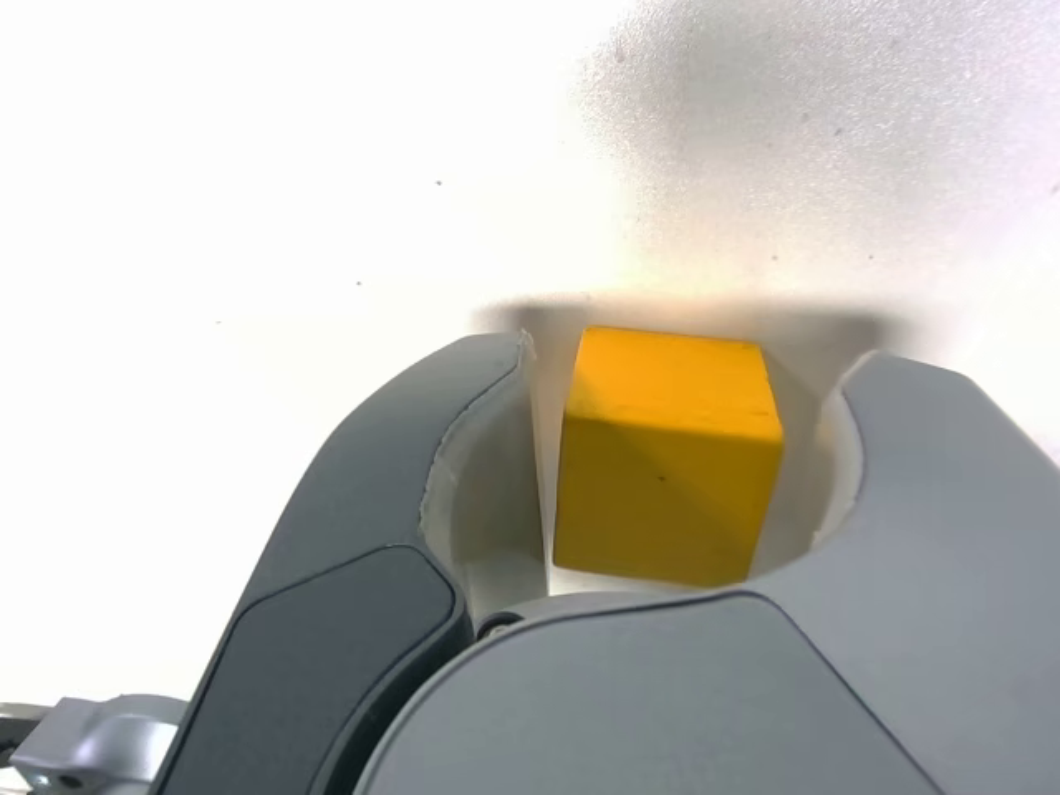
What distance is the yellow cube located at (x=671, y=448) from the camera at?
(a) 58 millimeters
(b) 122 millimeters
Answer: b
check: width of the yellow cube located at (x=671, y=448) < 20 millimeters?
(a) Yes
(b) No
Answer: b
